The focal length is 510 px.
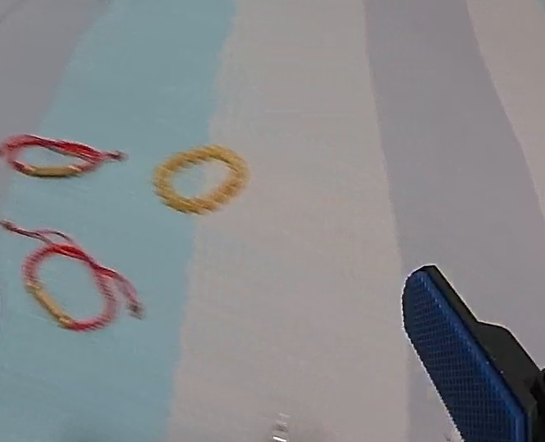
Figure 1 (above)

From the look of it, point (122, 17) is 485 mm from the camera.
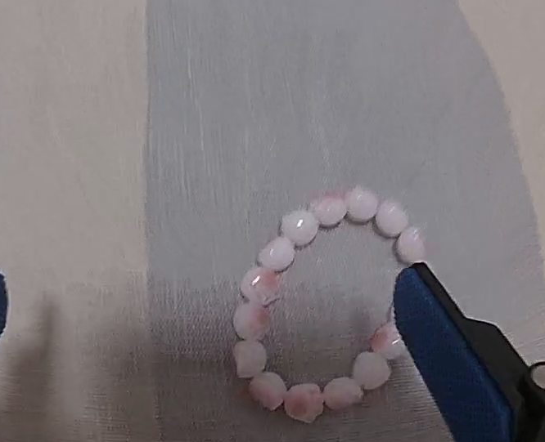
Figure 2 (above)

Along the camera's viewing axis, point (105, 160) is 169 mm out.
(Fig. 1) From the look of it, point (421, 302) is 112 mm from the camera.
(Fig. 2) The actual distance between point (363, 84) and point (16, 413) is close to 175 mm.
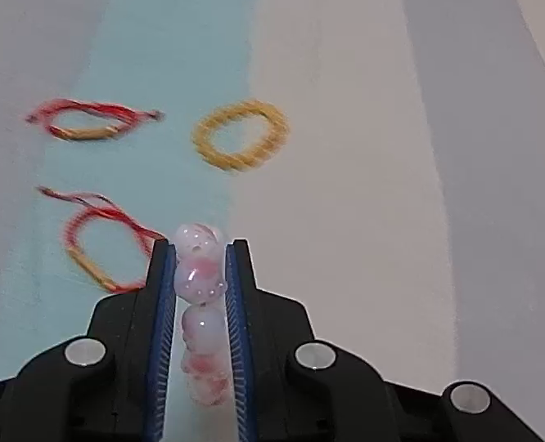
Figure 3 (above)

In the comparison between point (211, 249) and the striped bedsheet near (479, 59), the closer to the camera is point (211, 249).
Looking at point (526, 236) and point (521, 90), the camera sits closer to point (526, 236).
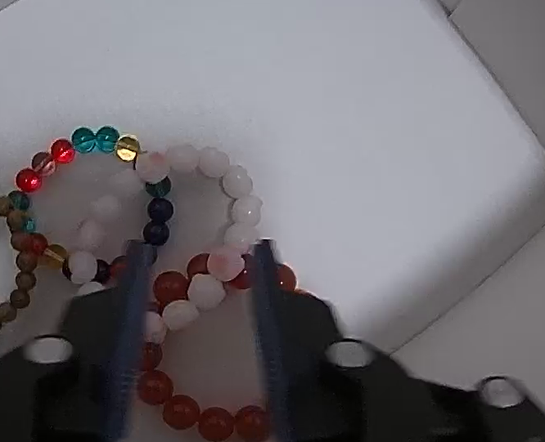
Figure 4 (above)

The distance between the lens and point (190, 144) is 187 mm.
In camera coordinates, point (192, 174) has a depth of 198 mm.
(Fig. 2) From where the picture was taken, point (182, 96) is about 181 mm away.
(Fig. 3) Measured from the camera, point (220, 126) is 378 mm away.
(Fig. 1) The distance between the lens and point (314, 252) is 359 mm.
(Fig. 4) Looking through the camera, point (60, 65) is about 200 mm away.
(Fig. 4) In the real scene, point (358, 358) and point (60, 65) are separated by 184 mm, point to point.
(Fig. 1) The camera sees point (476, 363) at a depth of 86 mm.
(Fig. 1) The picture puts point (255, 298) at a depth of 335 mm.
